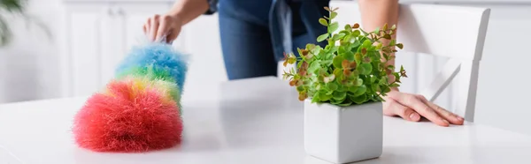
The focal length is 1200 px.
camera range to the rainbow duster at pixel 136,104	2.16 metres.
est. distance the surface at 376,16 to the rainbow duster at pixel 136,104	0.71 metres.
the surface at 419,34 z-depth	2.70 metres.
